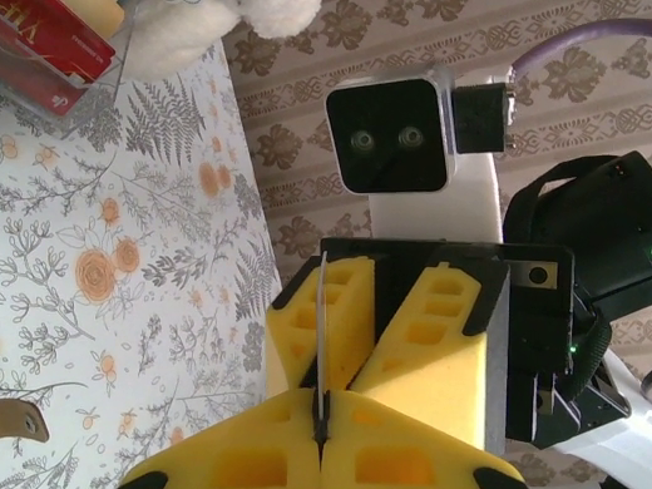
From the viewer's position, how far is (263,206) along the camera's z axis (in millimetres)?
758

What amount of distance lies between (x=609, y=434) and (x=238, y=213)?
17.47 inches

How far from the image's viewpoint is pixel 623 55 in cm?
58.8

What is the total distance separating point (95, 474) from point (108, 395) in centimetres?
5.2

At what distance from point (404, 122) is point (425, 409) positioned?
0.095 meters

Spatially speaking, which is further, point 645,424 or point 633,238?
point 645,424

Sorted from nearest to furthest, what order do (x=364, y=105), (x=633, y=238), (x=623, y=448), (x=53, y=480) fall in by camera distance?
(x=364, y=105) < (x=633, y=238) < (x=53, y=480) < (x=623, y=448)

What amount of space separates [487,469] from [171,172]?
18.01 inches

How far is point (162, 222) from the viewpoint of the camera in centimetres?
44.7

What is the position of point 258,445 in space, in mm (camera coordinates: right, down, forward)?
(-10, 29, 70)

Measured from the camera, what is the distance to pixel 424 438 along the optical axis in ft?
0.235

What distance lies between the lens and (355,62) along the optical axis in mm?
673

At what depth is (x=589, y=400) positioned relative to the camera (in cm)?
27.7

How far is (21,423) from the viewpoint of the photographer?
0.236 metres

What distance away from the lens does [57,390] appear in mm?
307

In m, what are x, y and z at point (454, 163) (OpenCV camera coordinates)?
(0.045, -0.029, 0.174)

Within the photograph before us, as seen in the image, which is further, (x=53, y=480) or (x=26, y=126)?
(x=26, y=126)

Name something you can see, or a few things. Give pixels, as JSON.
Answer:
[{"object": "clear card holder", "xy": [23, 23]}]
